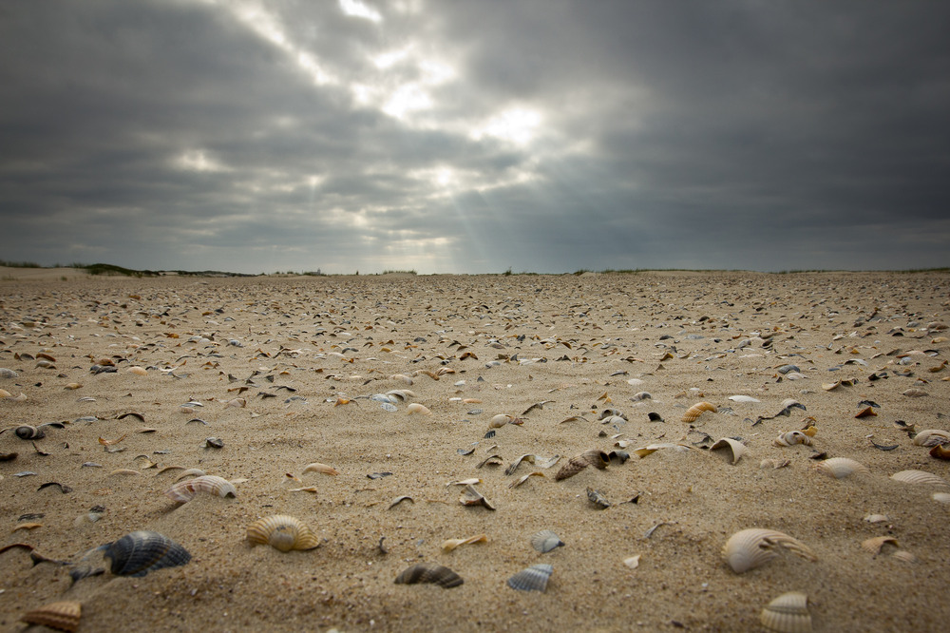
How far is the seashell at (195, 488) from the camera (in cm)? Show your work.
Endpoints: (165, 493), (234, 486)
Physical size ≈ 4.0 cm
Size in pixels = √((234 - 165)² + (493 - 486)²) = 69 px
Focal length ≈ 590 px
Depth = focal length × physical size / size in pixels = 590 × 4.0 / 69 = 34.2 cm
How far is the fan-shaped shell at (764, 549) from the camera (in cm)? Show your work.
Endpoints: (723, 559), (805, 544)
Physical size ≈ 3.9 cm
Size in pixels = √((805 - 723)² + (559 - 544)²) = 83 px
Depth = focal length × physical size / size in pixels = 590 × 3.9 / 83 = 27.7 cm
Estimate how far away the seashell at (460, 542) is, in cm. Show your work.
Endpoints: (441, 547), (485, 535)
Physical size ≈ 2.3 cm
Size in pixels = √((485 - 441)² + (547 - 535)²) = 46 px
Depth = focal length × physical size / size in pixels = 590 × 2.3 / 46 = 29.5 cm
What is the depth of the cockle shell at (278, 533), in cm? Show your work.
Endpoints: (247, 538), (317, 538)
Physical size ≈ 3.5 cm
Size in pixels = 317 - 247 = 70 px
Depth = focal length × physical size / size in pixels = 590 × 3.5 / 70 = 29.5 cm
